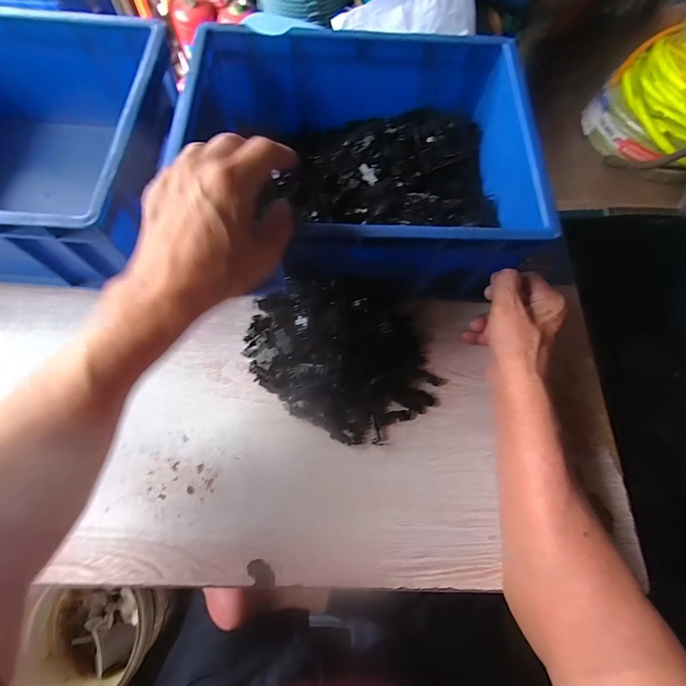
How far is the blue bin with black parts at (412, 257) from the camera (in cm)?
39.2
